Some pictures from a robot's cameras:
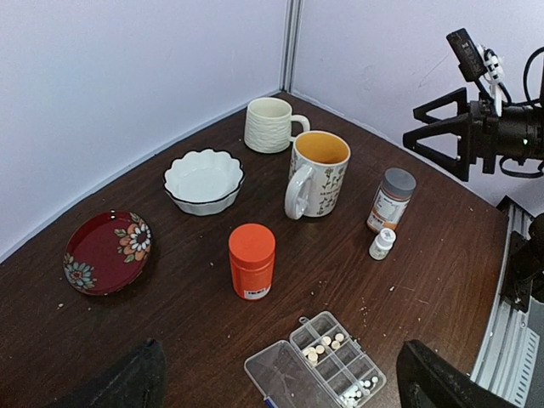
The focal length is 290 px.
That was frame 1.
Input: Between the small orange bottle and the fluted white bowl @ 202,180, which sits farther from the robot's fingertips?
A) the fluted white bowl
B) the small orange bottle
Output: A
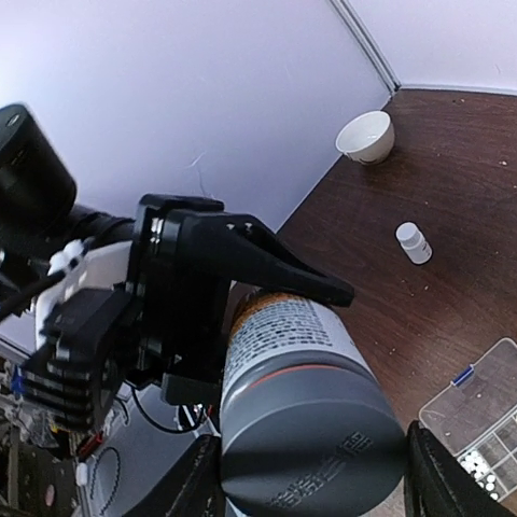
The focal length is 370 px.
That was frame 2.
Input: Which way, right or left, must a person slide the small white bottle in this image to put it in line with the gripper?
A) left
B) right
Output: A
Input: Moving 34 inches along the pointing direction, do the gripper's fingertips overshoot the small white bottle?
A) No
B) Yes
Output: B
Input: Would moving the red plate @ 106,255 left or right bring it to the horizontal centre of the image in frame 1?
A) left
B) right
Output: B
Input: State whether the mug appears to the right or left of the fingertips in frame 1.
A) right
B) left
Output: A
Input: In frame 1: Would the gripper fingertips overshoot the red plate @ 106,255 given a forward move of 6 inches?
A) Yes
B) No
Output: B
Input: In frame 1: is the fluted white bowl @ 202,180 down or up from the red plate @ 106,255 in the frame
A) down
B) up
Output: B
